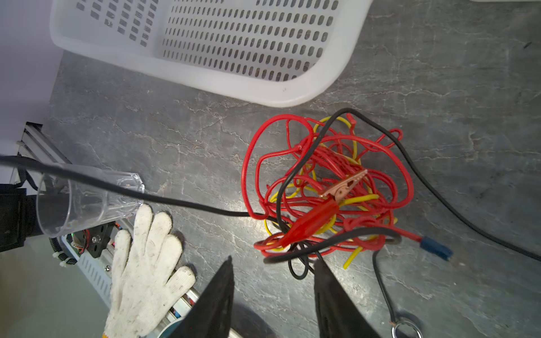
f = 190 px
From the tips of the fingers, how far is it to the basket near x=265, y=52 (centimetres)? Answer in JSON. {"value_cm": 21.5}
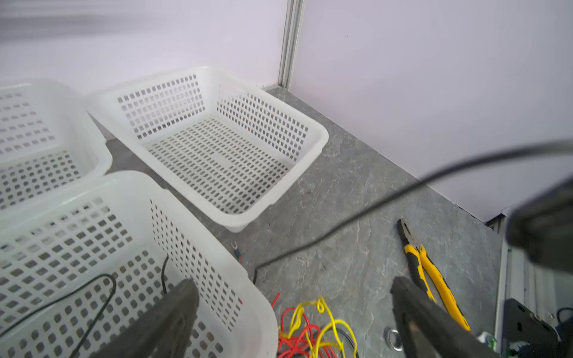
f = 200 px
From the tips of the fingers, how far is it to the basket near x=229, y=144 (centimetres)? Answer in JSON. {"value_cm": 40.4}
